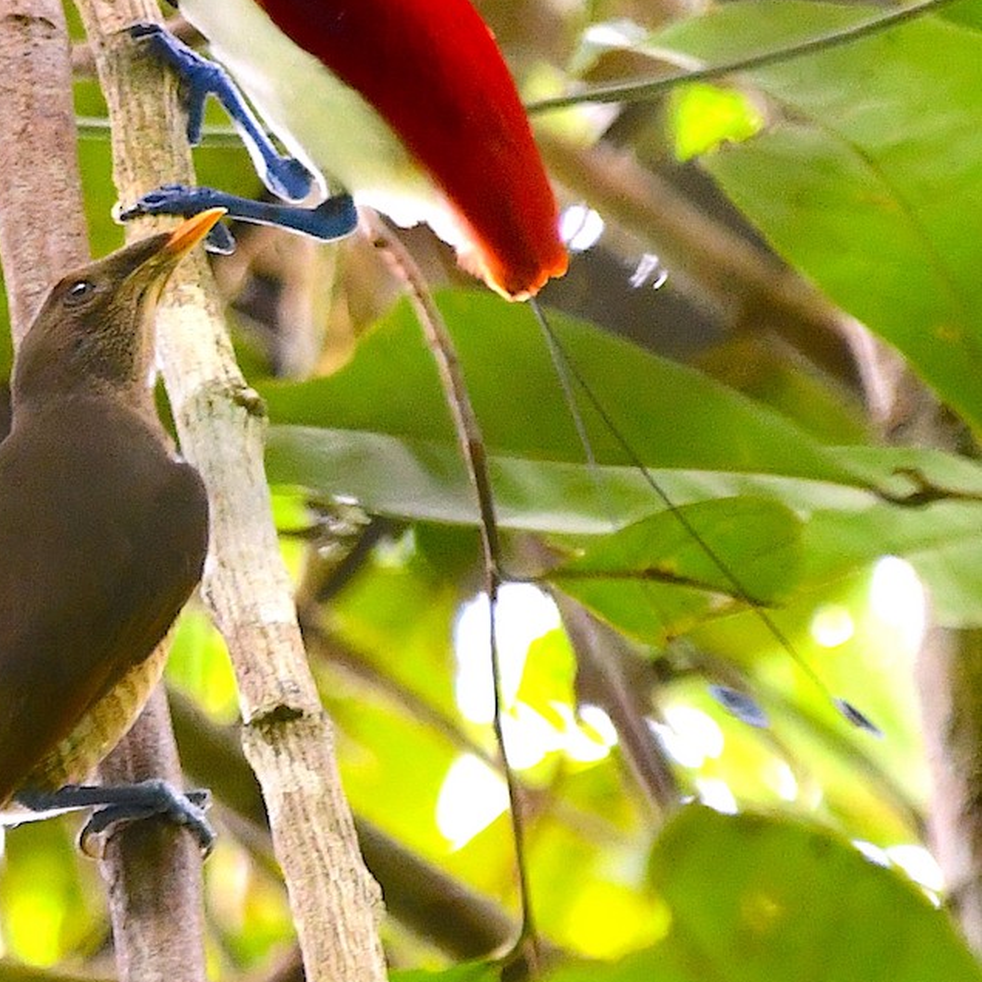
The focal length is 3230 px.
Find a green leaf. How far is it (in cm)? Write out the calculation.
Pixel: (536, 431)
Edges: (269, 408), (880, 470)
Size in the image = √((880 − 269)² + (470 − 408)²) = 614 px
Actual size ≈ 13.7 cm
Distance = focal length × actual size / size in the image = 3230 × 13.7 / 614 = 72.1 cm
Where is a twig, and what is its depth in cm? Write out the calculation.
Pixel: (488, 538)
Edges: (377, 215), (533, 961)
Size in the image = √((533 − 377)² + (961 − 215)²) = 762 px
Actual size ≈ 15.2 cm
Distance = focal length × actual size / size in the image = 3230 × 15.2 / 762 = 64.4 cm
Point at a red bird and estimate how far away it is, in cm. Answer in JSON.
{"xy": [308, 16], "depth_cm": 58.8}
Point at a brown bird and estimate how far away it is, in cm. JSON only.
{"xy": [42, 619], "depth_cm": 54.3}
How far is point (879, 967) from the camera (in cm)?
41.0
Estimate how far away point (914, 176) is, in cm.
68.9
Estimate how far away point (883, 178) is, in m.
0.692
